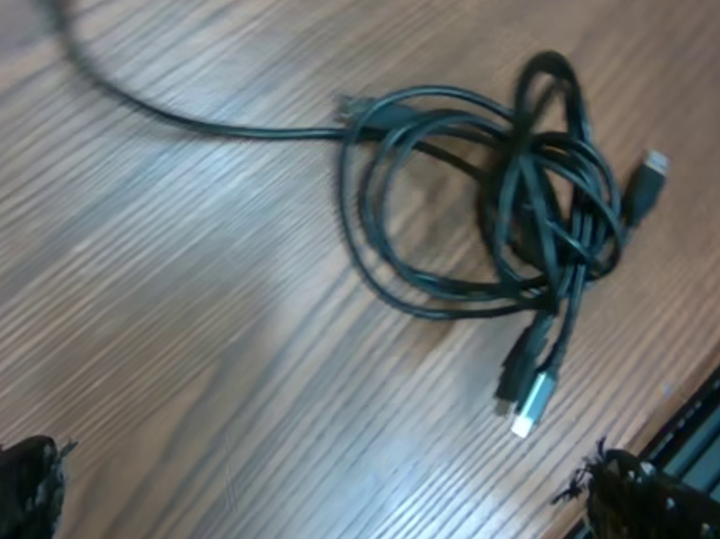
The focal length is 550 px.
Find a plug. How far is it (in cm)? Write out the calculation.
Position in the image: (650, 176)
Opposite edges: (628, 225), (659, 153)
Size in pixels = √((659 - 628)² + (225 - 153)²) = 78 px
Actual size ≈ 4.5 cm
Depth = focal length · actual size / size in pixels = 550 · 4.5 / 78 = 31.7 cm
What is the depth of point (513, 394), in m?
0.231
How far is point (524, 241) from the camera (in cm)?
25.2
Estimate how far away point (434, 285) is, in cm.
27.7
